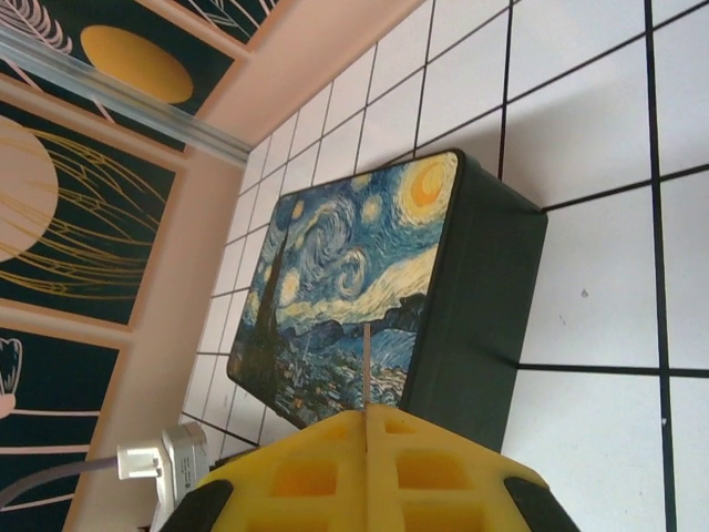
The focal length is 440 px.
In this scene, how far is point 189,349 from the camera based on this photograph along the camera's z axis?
0.809 meters

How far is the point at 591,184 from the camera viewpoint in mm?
259

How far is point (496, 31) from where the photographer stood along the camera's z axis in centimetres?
37.0

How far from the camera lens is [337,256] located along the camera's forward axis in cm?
30.0

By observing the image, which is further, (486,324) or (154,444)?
(154,444)

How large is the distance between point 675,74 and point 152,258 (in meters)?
0.795

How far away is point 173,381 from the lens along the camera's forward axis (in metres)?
0.783

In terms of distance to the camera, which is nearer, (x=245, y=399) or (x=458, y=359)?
(x=458, y=359)

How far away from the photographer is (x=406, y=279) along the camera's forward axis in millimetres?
235

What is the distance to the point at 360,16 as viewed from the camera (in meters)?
0.566

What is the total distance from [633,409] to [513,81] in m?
0.249

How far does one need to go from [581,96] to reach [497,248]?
127 millimetres

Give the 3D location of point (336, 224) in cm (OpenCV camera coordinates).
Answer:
(-1.3, -3.3, 31.2)

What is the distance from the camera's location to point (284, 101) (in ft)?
2.482

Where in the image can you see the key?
(366,367)

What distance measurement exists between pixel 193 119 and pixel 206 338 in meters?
0.433

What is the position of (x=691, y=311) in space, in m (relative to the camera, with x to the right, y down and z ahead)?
(0.156, 0.019, 0.200)

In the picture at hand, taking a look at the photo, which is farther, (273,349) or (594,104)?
(273,349)
